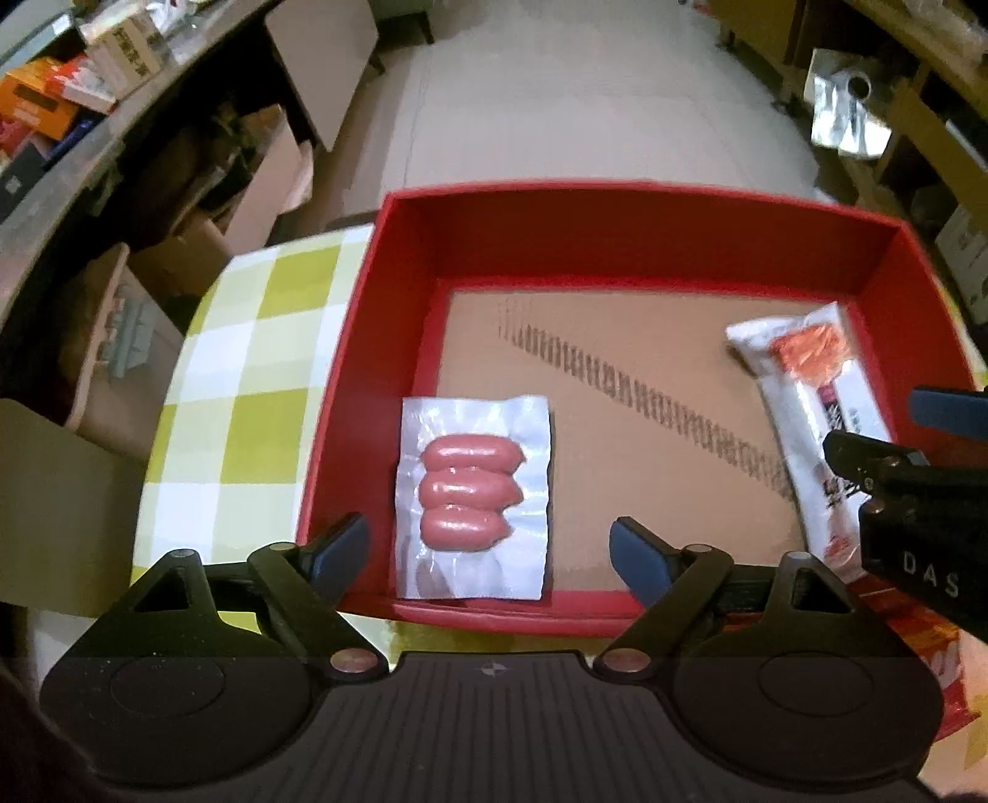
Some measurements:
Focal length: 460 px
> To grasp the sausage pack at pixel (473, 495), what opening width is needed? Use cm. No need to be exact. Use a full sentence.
The width across the sausage pack at pixel (473, 495) works out to 7 cm.
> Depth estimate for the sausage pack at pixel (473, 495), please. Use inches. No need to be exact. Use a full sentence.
The sausage pack at pixel (473, 495) sits 8 in from the camera.
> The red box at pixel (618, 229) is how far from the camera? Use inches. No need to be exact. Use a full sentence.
The red box at pixel (618, 229) has a depth from the camera of 8 in.
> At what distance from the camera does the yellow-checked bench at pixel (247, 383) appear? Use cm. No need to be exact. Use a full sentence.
From where the picture was taken, the yellow-checked bench at pixel (247, 383) is about 26 cm away.
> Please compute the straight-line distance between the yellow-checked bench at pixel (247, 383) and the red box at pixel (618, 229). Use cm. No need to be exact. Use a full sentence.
The yellow-checked bench at pixel (247, 383) and the red box at pixel (618, 229) are 23 cm apart.
